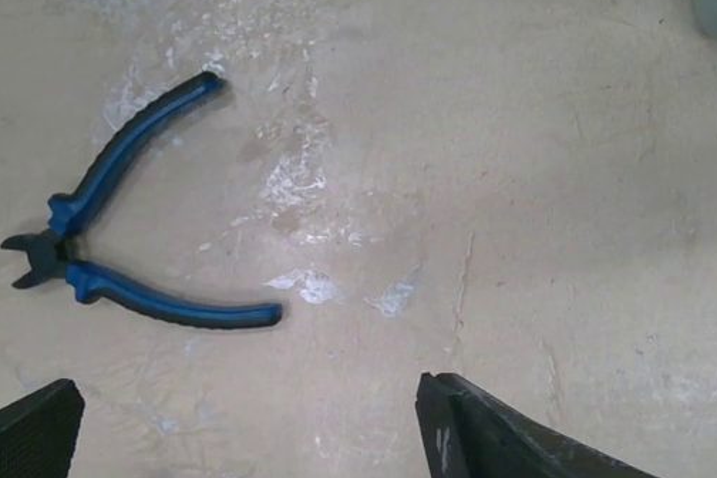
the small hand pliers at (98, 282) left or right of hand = left
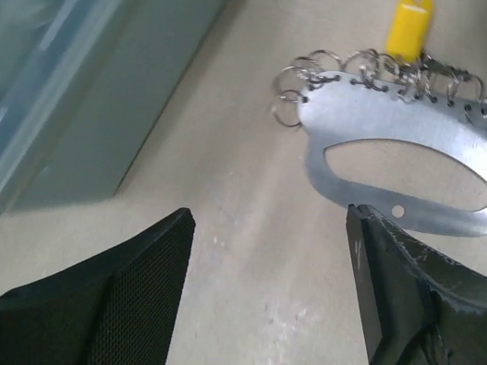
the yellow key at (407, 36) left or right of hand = right
